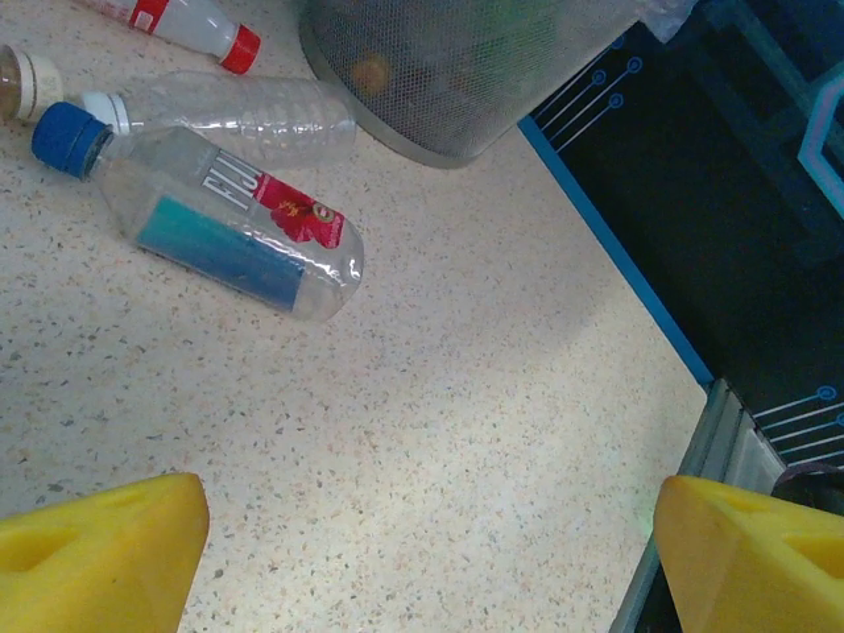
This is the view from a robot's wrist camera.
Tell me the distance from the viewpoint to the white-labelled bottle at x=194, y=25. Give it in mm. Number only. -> 334
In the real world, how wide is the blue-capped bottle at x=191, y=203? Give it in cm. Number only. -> 6.0
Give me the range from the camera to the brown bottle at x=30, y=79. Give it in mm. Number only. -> 241
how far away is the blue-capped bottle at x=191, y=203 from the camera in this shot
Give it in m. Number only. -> 0.240
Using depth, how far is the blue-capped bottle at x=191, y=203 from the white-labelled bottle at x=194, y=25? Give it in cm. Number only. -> 17.2
